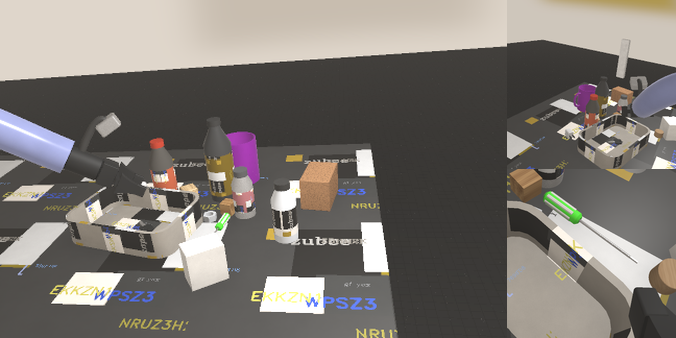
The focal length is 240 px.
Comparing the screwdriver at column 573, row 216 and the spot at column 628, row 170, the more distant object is the spot at column 628, row 170.
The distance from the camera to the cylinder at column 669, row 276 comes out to 0.26 metres.
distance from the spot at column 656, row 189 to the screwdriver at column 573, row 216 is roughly 0.14 metres
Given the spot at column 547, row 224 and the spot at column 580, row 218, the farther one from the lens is the spot at column 580, row 218.
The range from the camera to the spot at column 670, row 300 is 0.27 metres.
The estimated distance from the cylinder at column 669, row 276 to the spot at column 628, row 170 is 0.17 metres.
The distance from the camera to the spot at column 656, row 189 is 0.34 metres.
